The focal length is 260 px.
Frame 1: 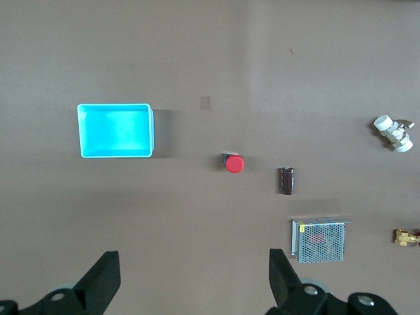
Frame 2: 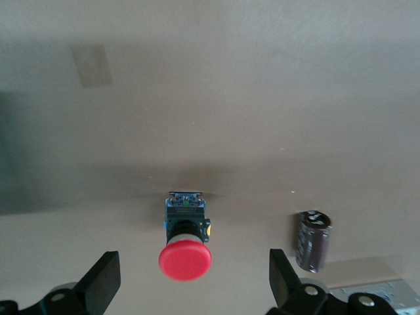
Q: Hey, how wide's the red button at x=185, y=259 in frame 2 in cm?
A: Around 3.9 centimeters
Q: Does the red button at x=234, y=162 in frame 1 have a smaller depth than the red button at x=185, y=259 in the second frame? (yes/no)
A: No
